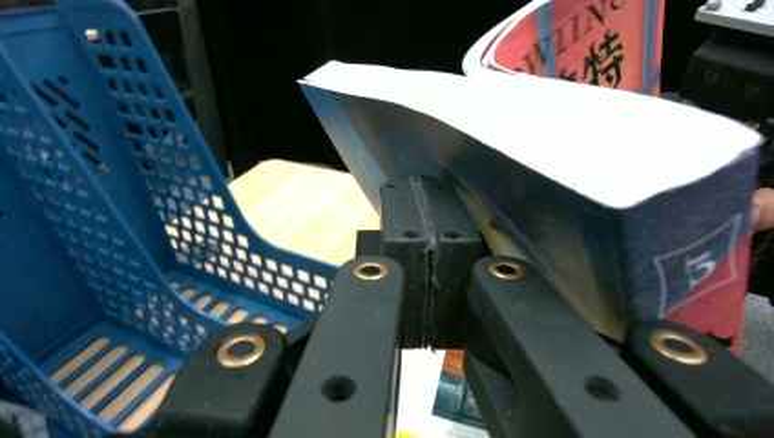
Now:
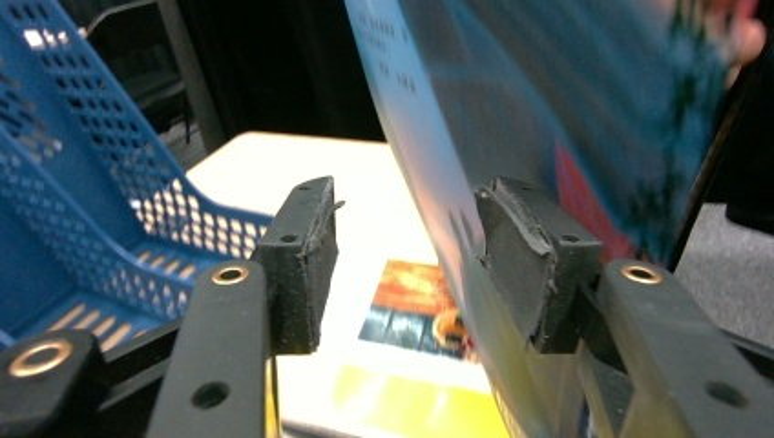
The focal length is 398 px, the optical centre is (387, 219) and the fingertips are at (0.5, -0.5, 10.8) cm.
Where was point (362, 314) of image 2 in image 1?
[433, 383]
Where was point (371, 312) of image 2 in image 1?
[443, 380]
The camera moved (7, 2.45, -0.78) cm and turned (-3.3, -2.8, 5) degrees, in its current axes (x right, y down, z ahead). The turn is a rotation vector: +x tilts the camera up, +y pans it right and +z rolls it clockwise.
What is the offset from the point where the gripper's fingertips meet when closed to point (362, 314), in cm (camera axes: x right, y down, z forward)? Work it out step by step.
Match in image 1: (433, 383)
Lens distortion: small
Corrected for the turn = (433, 383) rotated by (3.3, 2.8, -5) degrees = (465, 353)
Shift in x = 465 - 362 = 103 px
Pixels from centre = 465 - 387 = 78 px
Depth = (focal length × move right - pixels from centre × move ahead) / shift = (398 × 7 - 78 × (-0.78)) / 103 = (2786 - (-60.84)) / 103 = 2846.84 / 103 = 27.6 cm
Right of the camera = (x - centre x) × depth / focal length = (362 - 387) × 27.6 / 398 = -1.7 cm
Down from the camera = (y - centre y) × depth / focal length = (314 - 219) × 27.6 / 398 = 6.6 cm
From the fingertips = (right, down, depth) - fingertips = (-1.7, 6.6, 27.6) - (0.5, -0.5, 10.8) = (-2.2, 7.1, 16.8) cm
Is that point where the fingertips would close? no
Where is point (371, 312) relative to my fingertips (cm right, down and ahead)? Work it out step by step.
Match in image 1: (443, 380)
Lens distortion: small
Corrected for the turn = (443, 380) rotated by (3.3, 2.8, -5) degrees = (474, 349)
Shift in x = 474 - 371 = 103 px
Pixels from centre = 474 - 387 = 87 px
Depth = (focal length × move right - pixels from centre × move ahead) / shift = (398 × 7 - 87 × (-0.78)) / 103 = (2786 - (-67.86)) / 103 = 2853.86 / 103 = 27.7 cm
Right of the camera = (x - centre x) × depth / focal length = (371 - 387) × 27.7 / 398 = -1.1 cm
Down from the camera = (y - centre y) × depth / focal length = (312 - 219) × 27.7 / 398 = 6.5 cm
From the fingertips = (right, down, depth) - fingertips = (-1.1, 6.5, 27.7) - (0.5, -0.5, 10.8) = (-1.6, 7.0, 16.9) cm
Is that point where the fingertips would close? no
